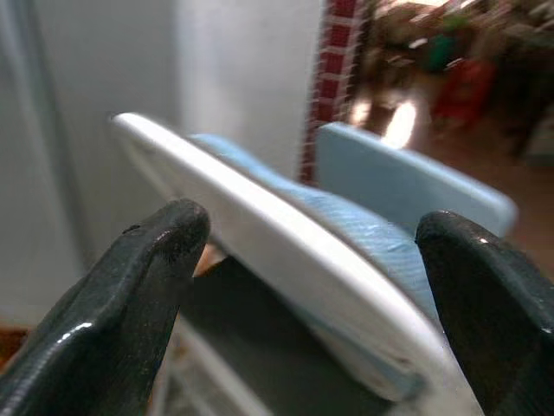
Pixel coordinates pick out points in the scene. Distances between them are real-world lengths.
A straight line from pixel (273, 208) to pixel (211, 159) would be 6.5cm long.
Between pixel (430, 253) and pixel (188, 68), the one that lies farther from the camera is pixel (188, 68).
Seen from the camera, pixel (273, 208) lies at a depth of 21.1cm.
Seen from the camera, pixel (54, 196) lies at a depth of 49.2cm.
